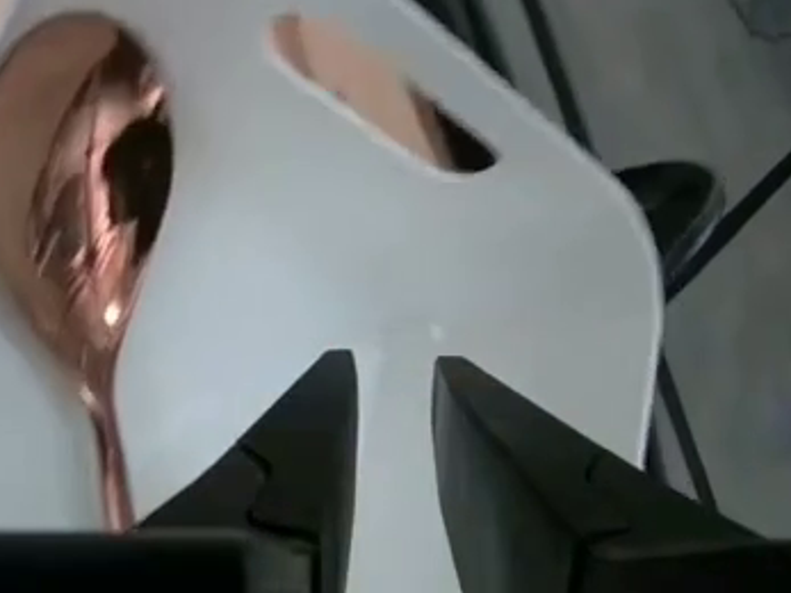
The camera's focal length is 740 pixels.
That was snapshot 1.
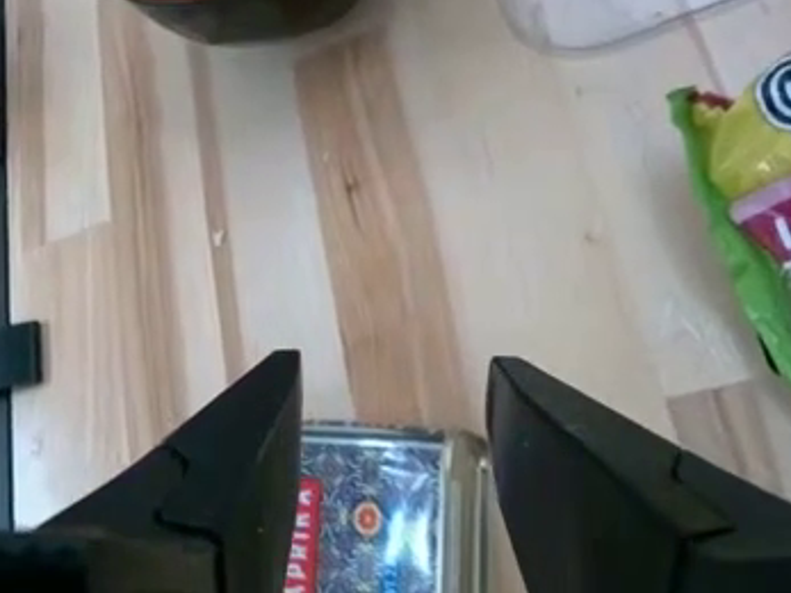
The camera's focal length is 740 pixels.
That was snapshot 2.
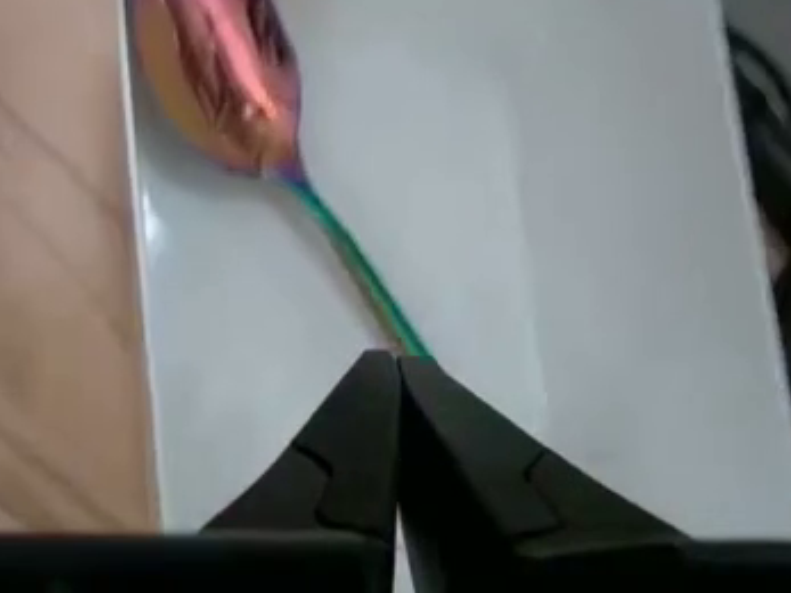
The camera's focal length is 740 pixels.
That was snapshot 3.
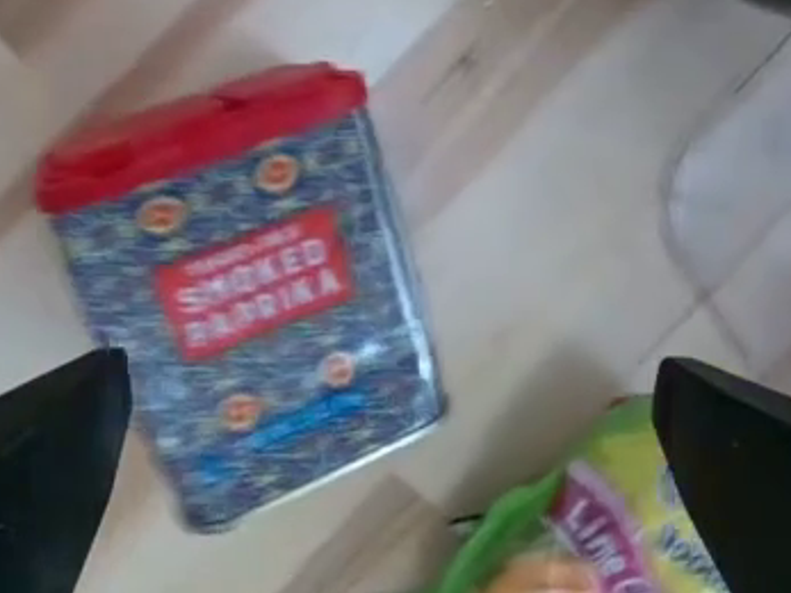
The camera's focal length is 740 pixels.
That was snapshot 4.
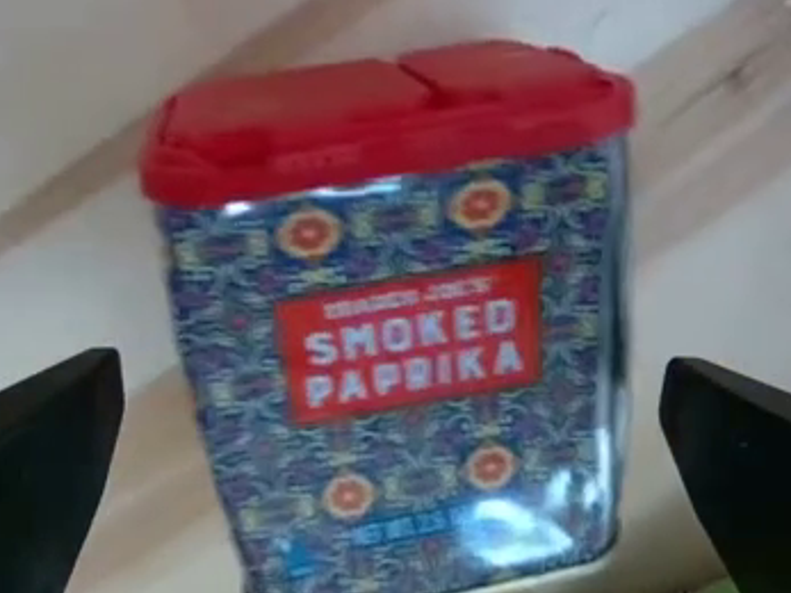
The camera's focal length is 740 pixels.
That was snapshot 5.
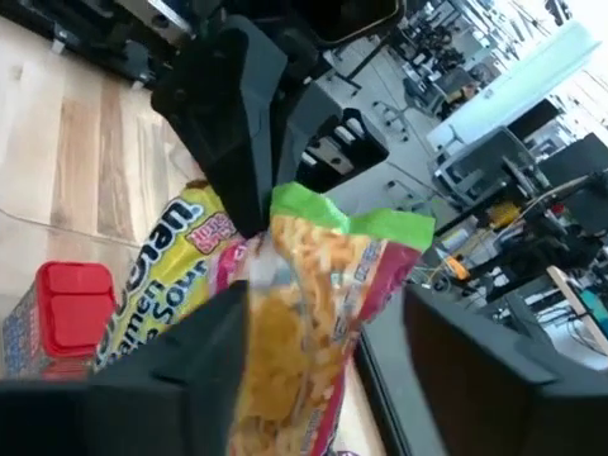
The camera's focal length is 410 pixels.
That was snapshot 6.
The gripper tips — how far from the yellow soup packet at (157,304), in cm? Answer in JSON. {"answer_cm": 7.3}
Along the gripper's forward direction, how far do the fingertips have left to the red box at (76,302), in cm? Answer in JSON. {"answer_cm": 13.5}
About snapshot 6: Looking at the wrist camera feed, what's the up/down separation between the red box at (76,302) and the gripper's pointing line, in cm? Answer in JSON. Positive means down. {"down_cm": 8.1}
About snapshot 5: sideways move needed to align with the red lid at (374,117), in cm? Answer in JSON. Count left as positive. {"left_cm": 0.5}
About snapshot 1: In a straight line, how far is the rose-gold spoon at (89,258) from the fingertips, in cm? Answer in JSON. {"answer_cm": 6.7}
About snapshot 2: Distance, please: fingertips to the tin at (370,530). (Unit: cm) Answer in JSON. {"answer_cm": 8.7}
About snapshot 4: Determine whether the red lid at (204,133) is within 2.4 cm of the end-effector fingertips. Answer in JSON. {"answer": false}
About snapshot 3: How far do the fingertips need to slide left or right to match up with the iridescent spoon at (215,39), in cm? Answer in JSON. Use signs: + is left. {"left_cm": 3.9}
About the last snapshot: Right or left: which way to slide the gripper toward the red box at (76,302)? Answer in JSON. {"answer": "left"}
